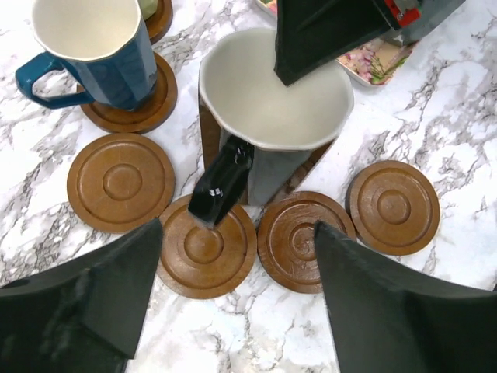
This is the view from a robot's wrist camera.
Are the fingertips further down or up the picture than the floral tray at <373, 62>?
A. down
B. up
A. down
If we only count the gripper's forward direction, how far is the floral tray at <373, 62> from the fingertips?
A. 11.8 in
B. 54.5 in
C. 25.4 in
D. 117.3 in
A. 11.8 in
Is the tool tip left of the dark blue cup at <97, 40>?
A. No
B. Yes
A. No
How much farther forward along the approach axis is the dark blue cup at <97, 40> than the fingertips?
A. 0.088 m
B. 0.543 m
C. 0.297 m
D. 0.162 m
D. 0.162 m
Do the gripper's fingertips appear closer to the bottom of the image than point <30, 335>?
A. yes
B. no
B. no
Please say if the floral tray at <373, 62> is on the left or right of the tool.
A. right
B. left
A. right
